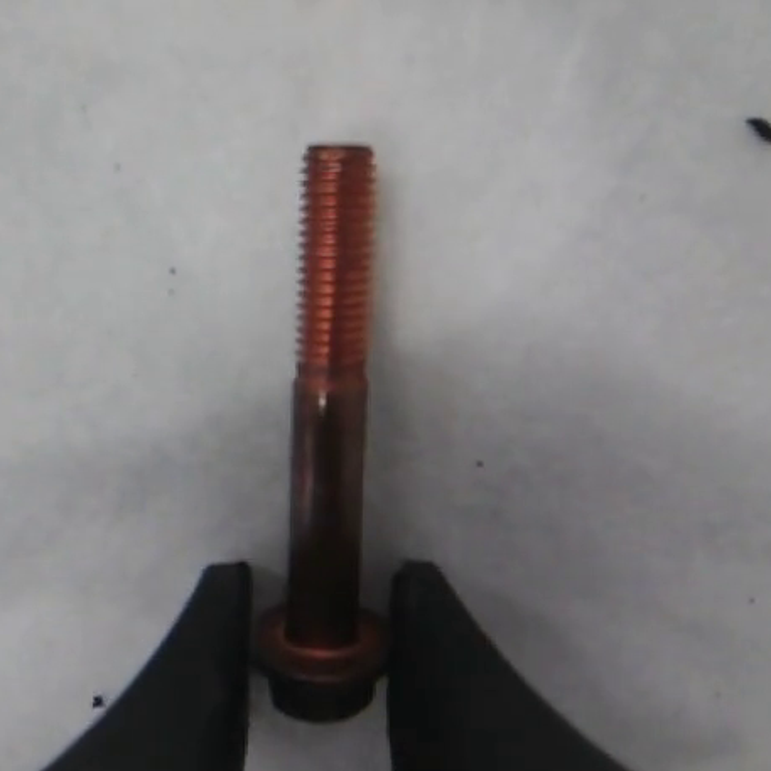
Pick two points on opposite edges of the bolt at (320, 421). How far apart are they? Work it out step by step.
True span ≈ 6.9 cm
Opposite edges: (320, 145), (320, 721)
Span in pixels = 721 − 145 = 576 px
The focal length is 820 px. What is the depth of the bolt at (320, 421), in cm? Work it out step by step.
Distance from the camera = focal length × true span ÷ span in pixels = 820 × 6.9 ÷ 576 = 9.8 cm
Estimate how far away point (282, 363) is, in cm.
11.4
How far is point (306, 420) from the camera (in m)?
0.101
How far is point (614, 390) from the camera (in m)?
0.116
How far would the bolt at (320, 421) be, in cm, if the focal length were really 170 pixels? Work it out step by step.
Distance from the camera = focal length × true span ÷ span in pixels = 170 × 6.9 ÷ 576 = 2.0 cm
